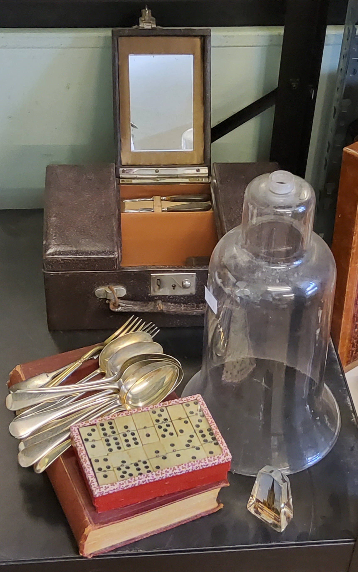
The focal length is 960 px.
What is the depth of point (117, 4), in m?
1.178
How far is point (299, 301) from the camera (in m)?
0.963
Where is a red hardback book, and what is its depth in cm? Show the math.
Position in the image: (119, 519)
Edge pixels: (11, 371), (152, 532)
Size in pixels = sqrt((152 - 11)^2 + (532 - 371)^2) = 214 px
Physical size: about 19.4 cm
Depth = focal length * physical size / size in pixels = 960 * 19.4 / 214 = 87.0 cm
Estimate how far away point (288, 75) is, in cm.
124.5
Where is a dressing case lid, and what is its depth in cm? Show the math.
Position in the image: (161, 104)
Edge pixels: (149, 10), (165, 183)
Size in pixels = sqrt((165 - 149)^2 + (183 - 10)^2) = 174 px
Physical size: about 21.7 cm
Depth = focal length * physical size / size in pixels = 960 * 21.7 / 174 = 119.7 cm
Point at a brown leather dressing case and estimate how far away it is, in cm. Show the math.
Position in the image: (149, 169)
Edge pixels: (108, 326), (185, 29)
Size in pixels = sqrt((185 - 108)^2 + (326 - 29)^2) = 307 px
Physical size: about 37.6 cm
Depth = focal length * physical size / size in pixels = 960 * 37.6 / 307 = 117.6 cm
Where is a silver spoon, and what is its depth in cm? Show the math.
Position in the image: (68, 408)
Edge pixels: (12, 434), (172, 357)
Size in pixels = sqrt((172 - 12)^2 + (434 - 357)^2) = 178 px
Physical size: about 17.0 cm
Depth = focal length * physical size / size in pixels = 960 * 17.0 / 178 = 91.7 cm
